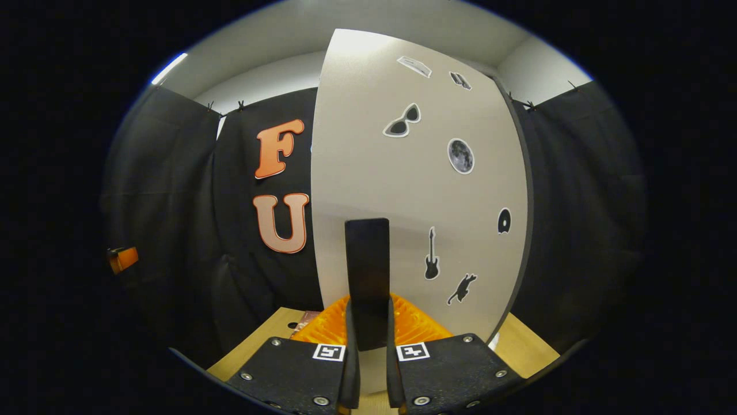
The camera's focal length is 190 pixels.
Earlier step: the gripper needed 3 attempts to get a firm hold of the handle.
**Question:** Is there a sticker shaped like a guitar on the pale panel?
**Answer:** Yes, there is a guitar-shaped sticker on the panel.

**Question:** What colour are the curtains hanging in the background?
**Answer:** The curtains are black.

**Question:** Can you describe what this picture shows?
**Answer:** A wide-angle view from a gripper shows it facing a pale panel with a dark upright handle and several stickers, with dark curtains and two large letters behind.

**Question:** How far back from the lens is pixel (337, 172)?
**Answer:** 0.140 m

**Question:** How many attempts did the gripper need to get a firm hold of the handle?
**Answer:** 3 attempts

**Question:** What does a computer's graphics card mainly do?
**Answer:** It mainly produces the images shown on the screen.

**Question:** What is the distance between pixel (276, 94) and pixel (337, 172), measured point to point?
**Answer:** 1.192 m

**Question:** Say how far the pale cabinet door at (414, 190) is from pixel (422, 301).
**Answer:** 0.125 m

